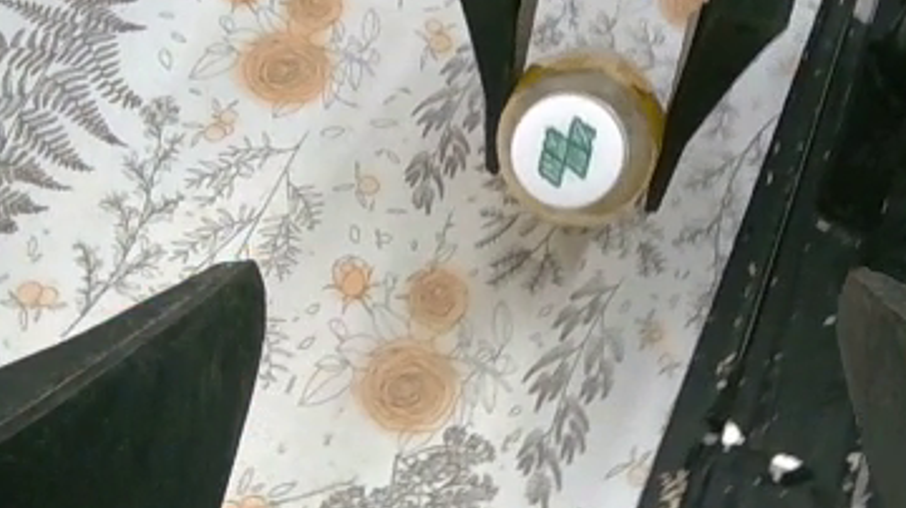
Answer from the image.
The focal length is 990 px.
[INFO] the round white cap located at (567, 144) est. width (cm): 2.9
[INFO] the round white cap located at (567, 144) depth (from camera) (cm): 25.0
